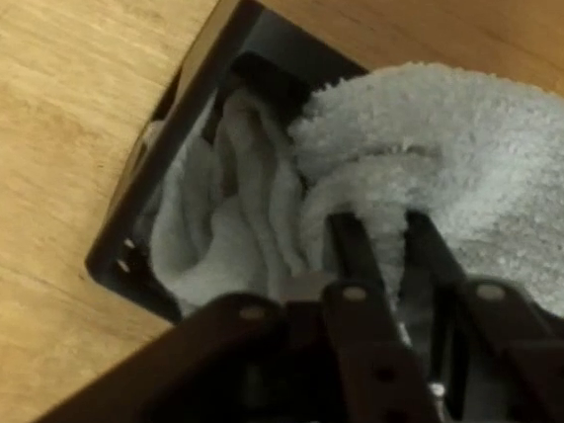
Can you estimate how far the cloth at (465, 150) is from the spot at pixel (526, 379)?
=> approximately 3.2 inches
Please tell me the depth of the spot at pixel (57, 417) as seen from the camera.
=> approximately 3.8 inches
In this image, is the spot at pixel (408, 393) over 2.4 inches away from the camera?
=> yes
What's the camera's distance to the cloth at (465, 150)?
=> approximately 6.7 inches
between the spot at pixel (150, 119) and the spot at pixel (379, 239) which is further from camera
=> the spot at pixel (150, 119)
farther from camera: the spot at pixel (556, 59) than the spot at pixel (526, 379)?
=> yes
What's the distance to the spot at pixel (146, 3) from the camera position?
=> approximately 11.2 inches
